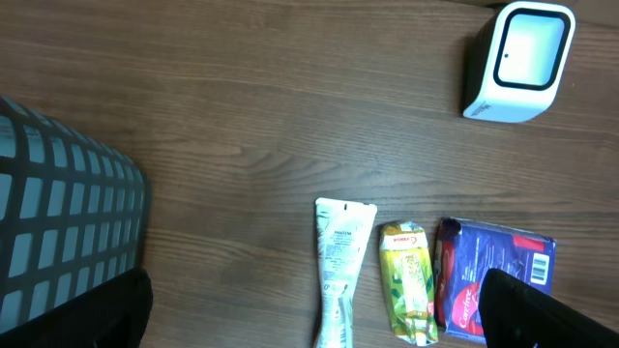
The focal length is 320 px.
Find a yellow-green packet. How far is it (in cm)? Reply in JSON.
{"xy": [404, 255], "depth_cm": 36.5}
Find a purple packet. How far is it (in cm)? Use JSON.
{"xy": [480, 246], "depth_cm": 35.1}
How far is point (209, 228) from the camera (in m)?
0.410
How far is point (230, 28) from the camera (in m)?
0.436
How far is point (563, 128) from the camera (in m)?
0.423
